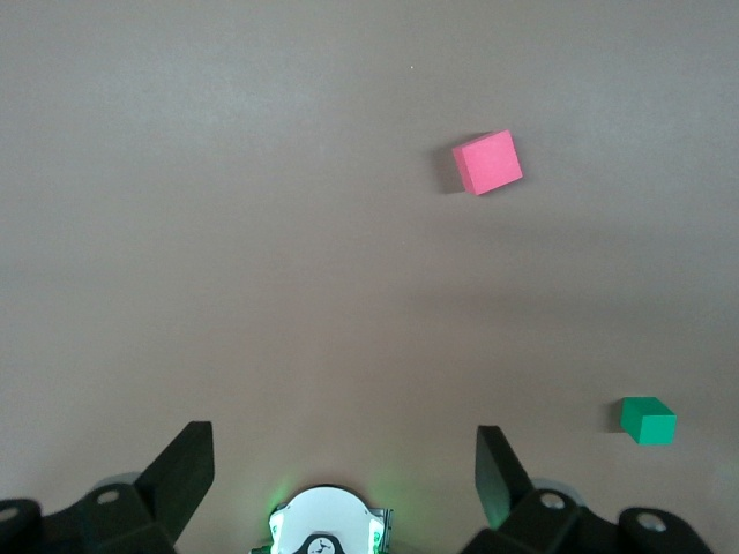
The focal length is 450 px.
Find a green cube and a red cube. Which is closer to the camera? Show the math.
Green cube: at (647, 421), depth ≈ 64.0 cm
Red cube: at (485, 162), depth ≈ 52.8 cm
Comparison: 52.8 < 64.0
Closer to the camera: red cube
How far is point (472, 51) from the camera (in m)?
0.548
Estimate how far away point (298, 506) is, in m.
0.709
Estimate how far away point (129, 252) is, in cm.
61.5
